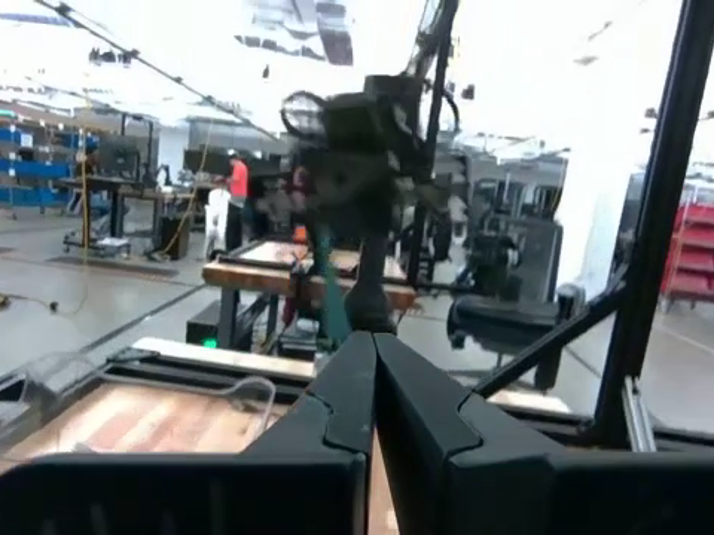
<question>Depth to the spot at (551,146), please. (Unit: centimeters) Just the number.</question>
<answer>488</answer>
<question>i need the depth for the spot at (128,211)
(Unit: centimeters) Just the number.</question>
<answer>554</answer>
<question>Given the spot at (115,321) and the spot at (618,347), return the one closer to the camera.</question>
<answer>spot at (618,347)</answer>
